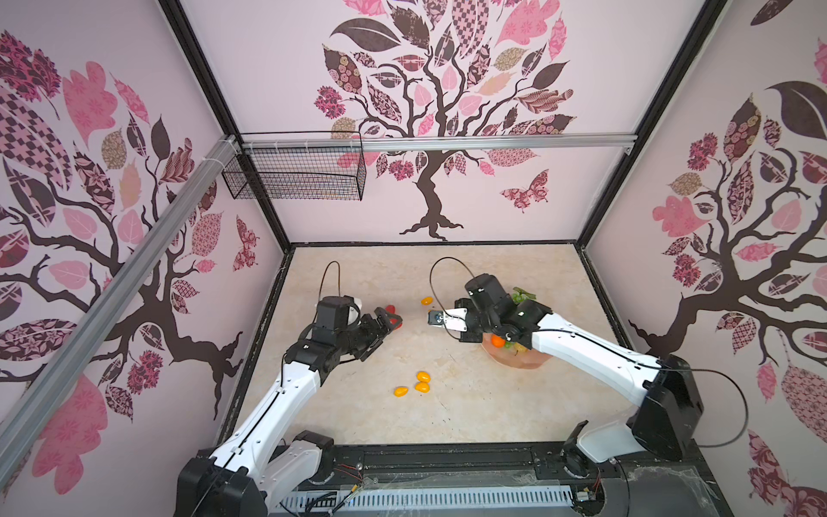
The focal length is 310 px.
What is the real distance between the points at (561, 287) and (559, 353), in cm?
62.6
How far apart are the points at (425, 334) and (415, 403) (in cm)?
21.2
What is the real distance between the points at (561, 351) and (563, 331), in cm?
3.5
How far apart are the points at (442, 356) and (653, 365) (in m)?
0.57
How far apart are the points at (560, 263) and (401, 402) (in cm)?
76.3
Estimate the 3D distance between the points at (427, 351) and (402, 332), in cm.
10.3
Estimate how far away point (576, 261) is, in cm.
118.6
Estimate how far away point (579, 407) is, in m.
0.85
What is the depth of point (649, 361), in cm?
45.7
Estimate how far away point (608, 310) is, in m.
1.09
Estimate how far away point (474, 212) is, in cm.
119.4
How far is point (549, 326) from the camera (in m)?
0.54
